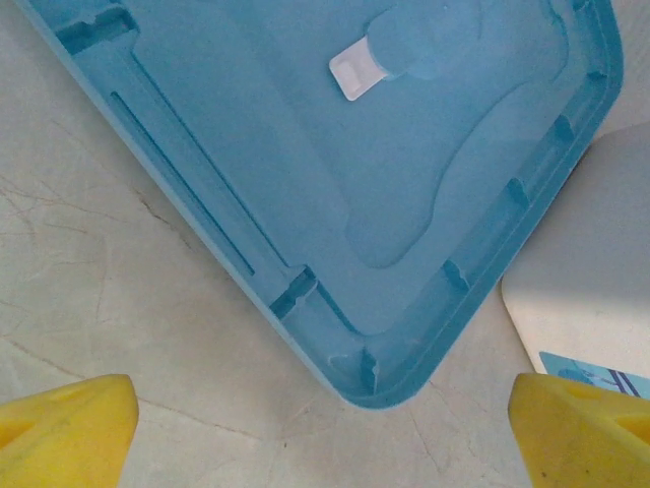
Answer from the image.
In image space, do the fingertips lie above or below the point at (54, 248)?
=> below
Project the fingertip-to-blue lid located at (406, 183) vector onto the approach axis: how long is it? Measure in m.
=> 0.114
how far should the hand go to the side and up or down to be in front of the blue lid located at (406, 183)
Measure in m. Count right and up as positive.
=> [+0.041, +0.016]
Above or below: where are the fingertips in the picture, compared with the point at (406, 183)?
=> below
